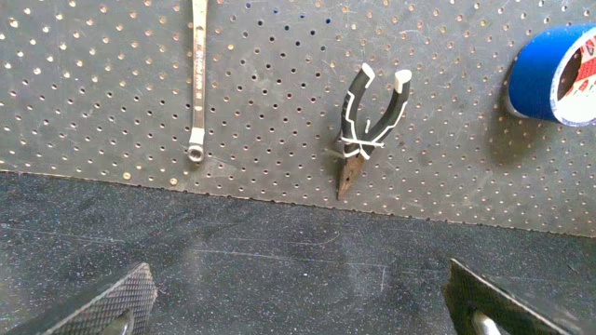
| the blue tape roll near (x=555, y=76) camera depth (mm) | 283 |
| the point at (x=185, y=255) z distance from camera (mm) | 281 |
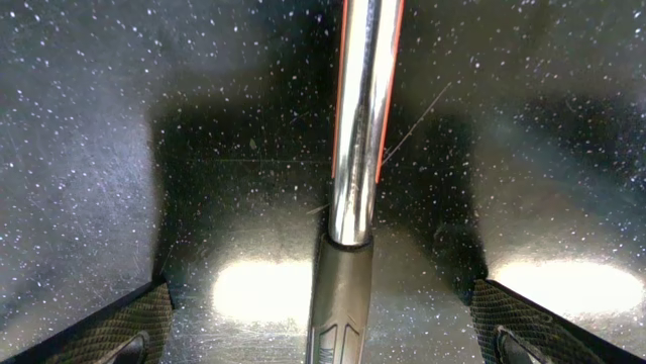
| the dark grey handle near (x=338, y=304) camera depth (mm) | 87 |
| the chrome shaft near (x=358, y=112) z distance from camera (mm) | 70 |
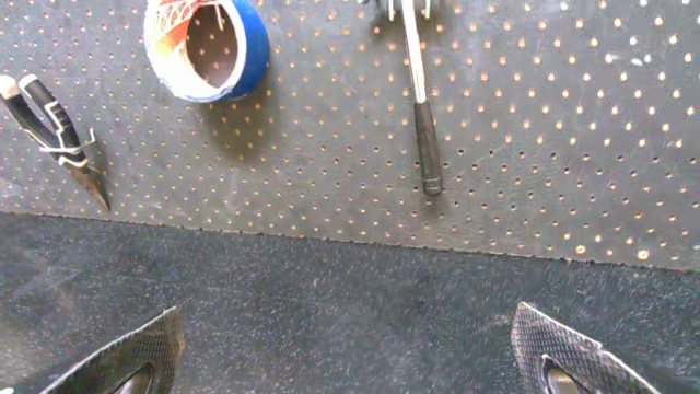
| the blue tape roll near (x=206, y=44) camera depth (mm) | 324 |
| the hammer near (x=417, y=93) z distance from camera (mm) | 299 |
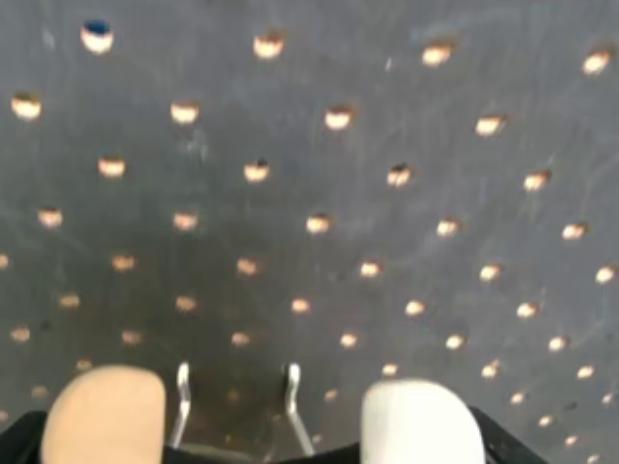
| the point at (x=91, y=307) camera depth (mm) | 138 |
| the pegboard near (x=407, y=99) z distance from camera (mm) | 107 |
